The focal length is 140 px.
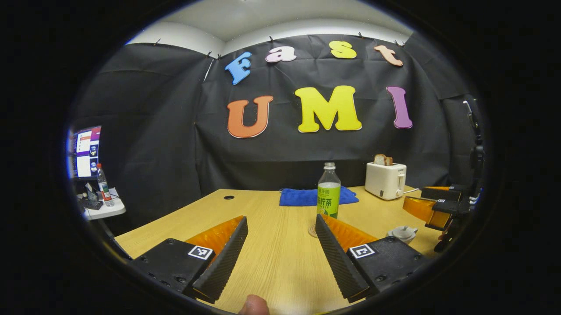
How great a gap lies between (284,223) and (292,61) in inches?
39.92

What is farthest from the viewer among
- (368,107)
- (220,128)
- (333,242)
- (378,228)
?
(220,128)

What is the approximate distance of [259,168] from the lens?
748 millimetres

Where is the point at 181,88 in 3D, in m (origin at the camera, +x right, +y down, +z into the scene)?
(-0.704, -0.575, 0.674)

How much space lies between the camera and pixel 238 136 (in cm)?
76.8

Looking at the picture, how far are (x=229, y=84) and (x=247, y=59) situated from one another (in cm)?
30.4

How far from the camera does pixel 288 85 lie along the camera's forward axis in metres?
0.711

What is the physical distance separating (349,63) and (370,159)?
0.729 m

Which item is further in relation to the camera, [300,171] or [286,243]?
[300,171]

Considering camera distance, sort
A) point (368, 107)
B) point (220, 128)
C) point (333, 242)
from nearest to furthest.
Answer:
1. point (333, 242)
2. point (368, 107)
3. point (220, 128)

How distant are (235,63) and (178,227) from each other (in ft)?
4.165

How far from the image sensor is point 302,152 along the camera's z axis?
698mm

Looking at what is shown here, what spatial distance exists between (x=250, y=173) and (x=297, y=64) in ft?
2.753

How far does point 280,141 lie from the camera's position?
0.720 metres

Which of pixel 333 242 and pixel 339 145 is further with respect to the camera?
pixel 339 145

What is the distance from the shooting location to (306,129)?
695 mm

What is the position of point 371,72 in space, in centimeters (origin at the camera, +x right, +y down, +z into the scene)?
(59.3, -64.8, 58.0)

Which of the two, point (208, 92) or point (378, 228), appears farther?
point (208, 92)

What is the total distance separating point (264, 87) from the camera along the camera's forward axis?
2.499ft

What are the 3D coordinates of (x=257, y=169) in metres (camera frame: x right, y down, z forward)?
(-0.128, 0.063, 0.751)

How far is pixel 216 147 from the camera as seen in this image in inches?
30.94

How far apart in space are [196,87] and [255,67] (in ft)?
1.580

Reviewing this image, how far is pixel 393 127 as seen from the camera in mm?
583
